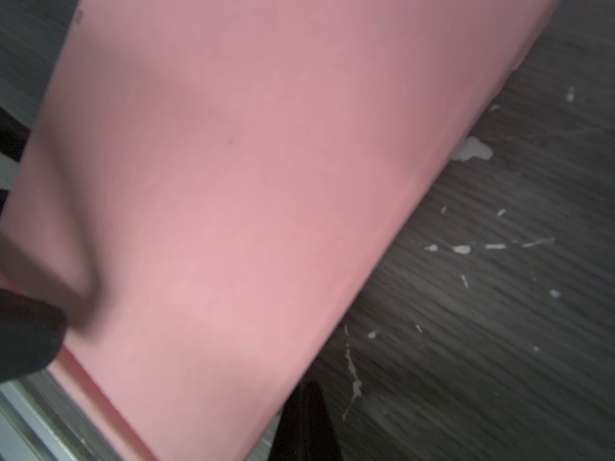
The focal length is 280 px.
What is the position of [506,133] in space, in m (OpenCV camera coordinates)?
(0.059, -0.027, 0.083)

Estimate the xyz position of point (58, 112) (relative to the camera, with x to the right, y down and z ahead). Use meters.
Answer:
(-0.074, -0.033, 0.083)

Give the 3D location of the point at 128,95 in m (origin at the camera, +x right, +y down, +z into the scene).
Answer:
(-0.049, -0.034, 0.076)

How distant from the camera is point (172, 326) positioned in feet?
0.22

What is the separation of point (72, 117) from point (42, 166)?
0.02 meters

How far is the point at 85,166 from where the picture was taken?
79 mm

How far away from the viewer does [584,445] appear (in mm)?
78

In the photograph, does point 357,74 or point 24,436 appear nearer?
point 357,74

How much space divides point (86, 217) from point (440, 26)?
97 mm

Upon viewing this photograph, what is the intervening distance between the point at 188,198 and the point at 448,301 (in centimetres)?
8.2

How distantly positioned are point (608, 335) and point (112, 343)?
5.30 inches

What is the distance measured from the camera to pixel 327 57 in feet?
0.20

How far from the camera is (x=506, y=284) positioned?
8.3 cm

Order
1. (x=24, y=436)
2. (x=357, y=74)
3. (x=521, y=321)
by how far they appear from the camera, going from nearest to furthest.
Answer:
(x=357, y=74) → (x=521, y=321) → (x=24, y=436)

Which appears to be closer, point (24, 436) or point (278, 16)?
point (278, 16)

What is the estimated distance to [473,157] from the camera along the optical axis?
86 mm

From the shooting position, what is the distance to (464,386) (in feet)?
0.28

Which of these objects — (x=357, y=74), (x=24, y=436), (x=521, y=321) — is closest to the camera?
(x=357, y=74)

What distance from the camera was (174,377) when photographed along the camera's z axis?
0.07 meters

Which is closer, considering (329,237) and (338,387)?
(329,237)

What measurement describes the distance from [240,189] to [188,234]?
0.057 feet

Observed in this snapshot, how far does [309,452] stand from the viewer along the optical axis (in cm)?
6.3

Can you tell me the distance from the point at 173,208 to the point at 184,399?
0.144 feet
